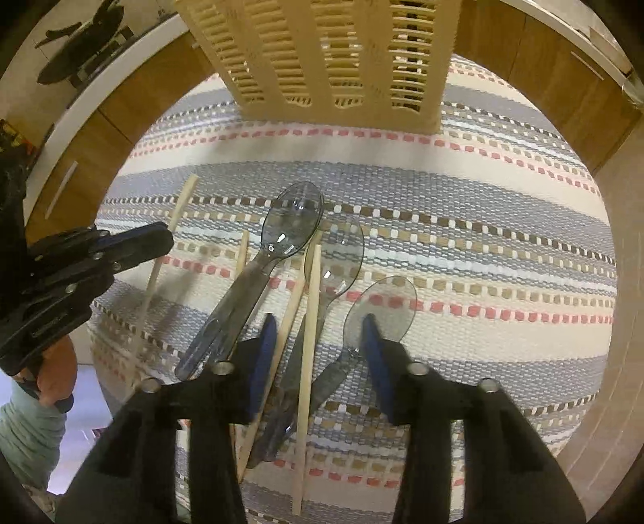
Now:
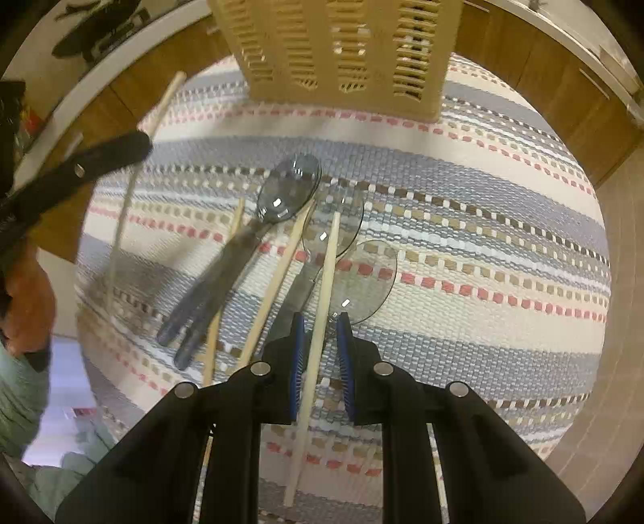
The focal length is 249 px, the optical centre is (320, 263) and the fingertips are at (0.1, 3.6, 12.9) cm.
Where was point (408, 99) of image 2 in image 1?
[407, 112]
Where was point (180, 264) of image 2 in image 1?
[190, 301]
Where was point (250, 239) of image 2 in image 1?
[258, 274]
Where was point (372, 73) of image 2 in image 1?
[368, 88]
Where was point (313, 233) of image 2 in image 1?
[320, 266]
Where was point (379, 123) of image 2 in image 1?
[379, 139]
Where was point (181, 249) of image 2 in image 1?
[188, 285]
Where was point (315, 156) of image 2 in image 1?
[316, 183]
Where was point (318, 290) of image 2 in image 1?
[330, 322]
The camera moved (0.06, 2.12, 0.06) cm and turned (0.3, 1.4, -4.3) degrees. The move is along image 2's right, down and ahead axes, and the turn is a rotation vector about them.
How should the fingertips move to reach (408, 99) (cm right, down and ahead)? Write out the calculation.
Match in image 1: (407, 112)
Lens distortion: too large to triangulate
Depth by eye ≈ 15.8 cm
Right of the camera ≈ 7.0 cm
Down from the camera ≈ -13.1 cm
From the fingertips = (right, down, depth) - fingertips = (7.0, -13.1, 15.8) - (0.1, 3.6, 12.9) = (6.9, -16.7, 2.9) cm
Between the fingers? no
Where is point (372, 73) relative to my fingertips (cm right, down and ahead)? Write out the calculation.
Match in image 1: (368, 88)
Lens distortion: too large to triangulate
Depth by eye ≈ 14.4 cm
Right of the camera ≈ 3.9 cm
Down from the camera ≈ -14.3 cm
From the fingertips = (right, down, depth) - fingertips = (3.9, -14.3, 14.4) - (0.1, 3.6, 12.9) = (3.8, -17.9, 1.5) cm
Between the fingers? no
